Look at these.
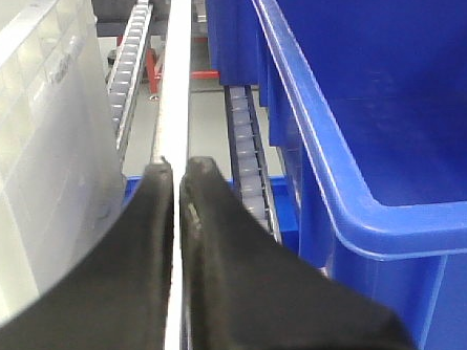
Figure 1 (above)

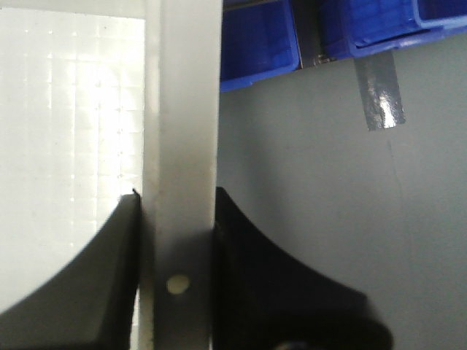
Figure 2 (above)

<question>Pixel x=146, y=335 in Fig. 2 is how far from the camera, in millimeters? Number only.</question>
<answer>96</answer>
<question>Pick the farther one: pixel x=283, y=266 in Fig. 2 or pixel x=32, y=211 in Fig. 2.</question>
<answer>pixel x=32, y=211 in Fig. 2</answer>
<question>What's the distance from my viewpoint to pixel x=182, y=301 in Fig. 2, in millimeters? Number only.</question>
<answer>96</answer>
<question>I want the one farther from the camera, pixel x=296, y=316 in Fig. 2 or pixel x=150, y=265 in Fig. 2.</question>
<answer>pixel x=150, y=265 in Fig. 2</answer>
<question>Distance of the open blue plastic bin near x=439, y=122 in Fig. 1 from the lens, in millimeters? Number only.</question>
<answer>610</answer>
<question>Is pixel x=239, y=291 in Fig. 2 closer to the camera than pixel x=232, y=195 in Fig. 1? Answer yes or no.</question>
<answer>Yes.</answer>
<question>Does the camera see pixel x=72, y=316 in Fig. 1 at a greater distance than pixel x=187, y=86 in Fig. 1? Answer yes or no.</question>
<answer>No.</answer>
